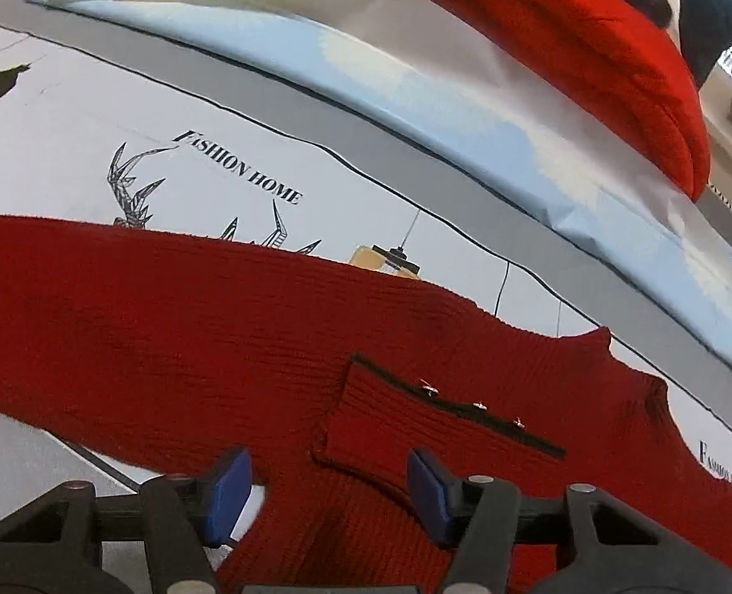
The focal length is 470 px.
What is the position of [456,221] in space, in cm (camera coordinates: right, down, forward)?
(8.4, -7.1, 43.3)

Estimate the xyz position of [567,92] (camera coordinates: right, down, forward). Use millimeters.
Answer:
(272, -278, 550)

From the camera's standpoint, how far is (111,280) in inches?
10.31

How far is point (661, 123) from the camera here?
1.665ft

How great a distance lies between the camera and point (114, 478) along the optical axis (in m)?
0.210

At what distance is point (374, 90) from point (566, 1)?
270 mm

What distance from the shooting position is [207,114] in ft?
1.309

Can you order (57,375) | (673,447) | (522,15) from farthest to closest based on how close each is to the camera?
(522,15)
(673,447)
(57,375)

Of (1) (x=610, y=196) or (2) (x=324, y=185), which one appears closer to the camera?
(2) (x=324, y=185)

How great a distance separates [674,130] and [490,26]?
0.280 m

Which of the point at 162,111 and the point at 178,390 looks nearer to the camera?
the point at 178,390

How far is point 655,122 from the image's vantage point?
0.512m

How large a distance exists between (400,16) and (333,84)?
0.468ft

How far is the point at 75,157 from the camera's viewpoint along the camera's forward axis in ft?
1.047

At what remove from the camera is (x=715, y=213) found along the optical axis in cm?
84.4

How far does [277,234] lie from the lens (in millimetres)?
344

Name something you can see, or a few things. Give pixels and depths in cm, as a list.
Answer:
- red sweater [195,325]: 26.6 cm
- printed sheet [31,130]: 31.8 cm

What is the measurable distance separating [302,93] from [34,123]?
10.80 inches
